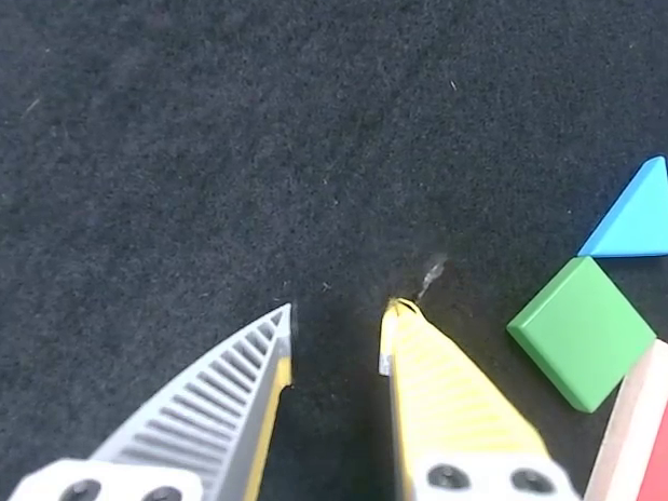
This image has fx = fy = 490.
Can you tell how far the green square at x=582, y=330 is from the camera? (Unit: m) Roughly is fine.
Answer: 0.15 metres.
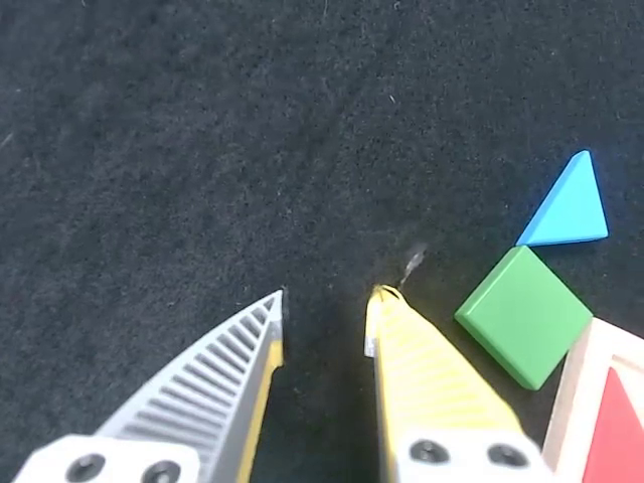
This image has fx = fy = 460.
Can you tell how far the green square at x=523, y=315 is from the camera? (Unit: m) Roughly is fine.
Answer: 0.15 metres.
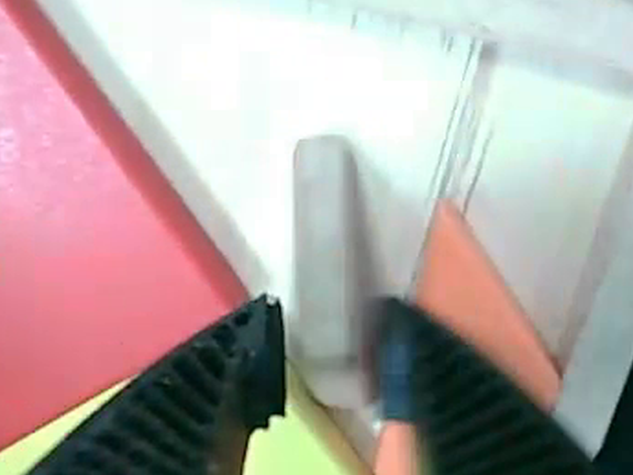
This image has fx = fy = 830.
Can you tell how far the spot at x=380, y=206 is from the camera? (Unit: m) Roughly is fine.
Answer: 0.13 metres.
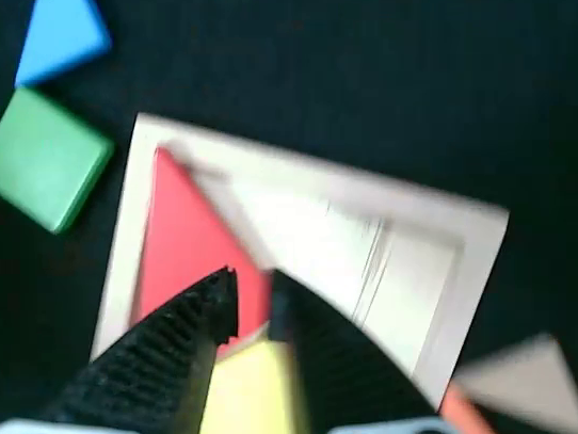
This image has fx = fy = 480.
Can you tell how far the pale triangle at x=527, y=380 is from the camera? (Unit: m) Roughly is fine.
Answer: 0.17 metres.
